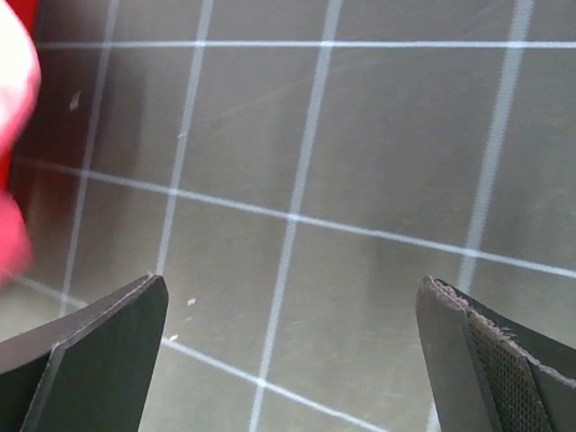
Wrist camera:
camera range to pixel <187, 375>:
341 millimetres
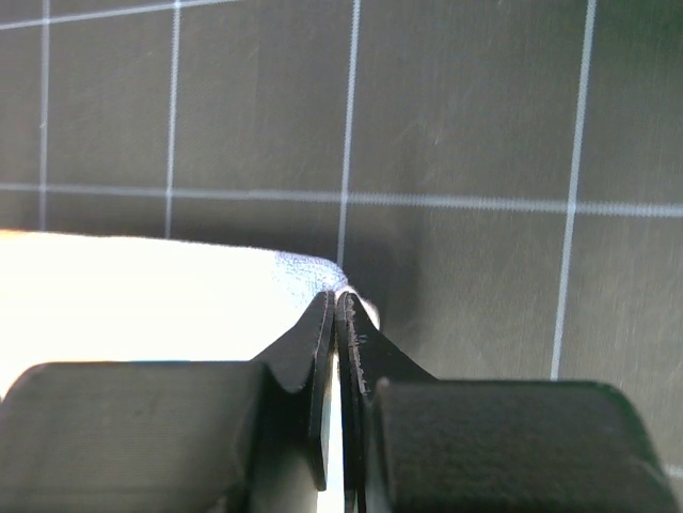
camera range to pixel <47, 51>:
271 millimetres
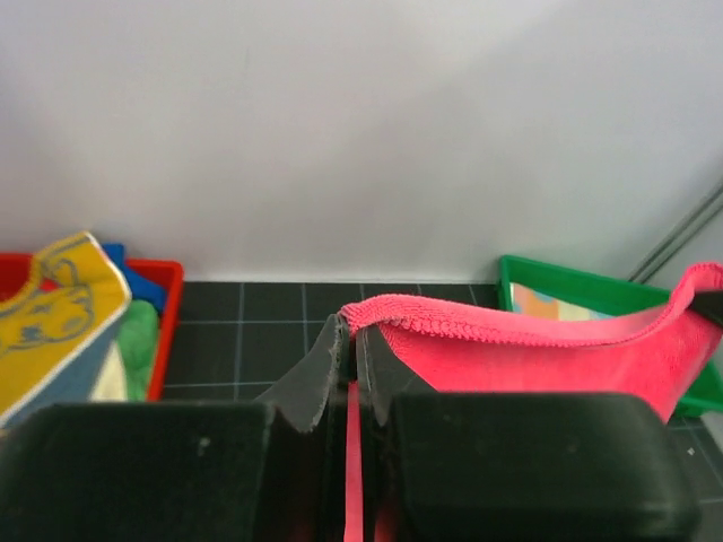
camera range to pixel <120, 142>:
555 millimetres
